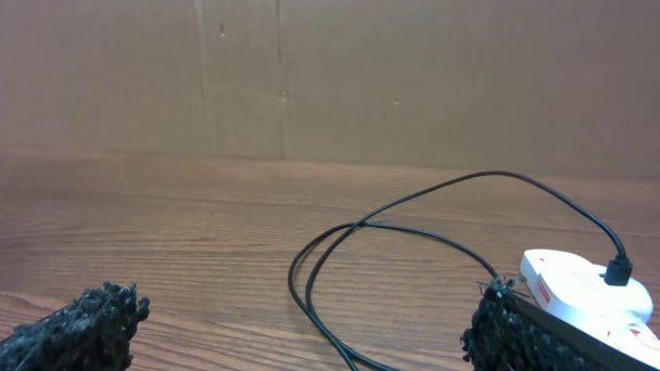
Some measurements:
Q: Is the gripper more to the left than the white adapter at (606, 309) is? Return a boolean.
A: true
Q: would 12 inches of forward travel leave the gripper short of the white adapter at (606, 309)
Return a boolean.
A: false
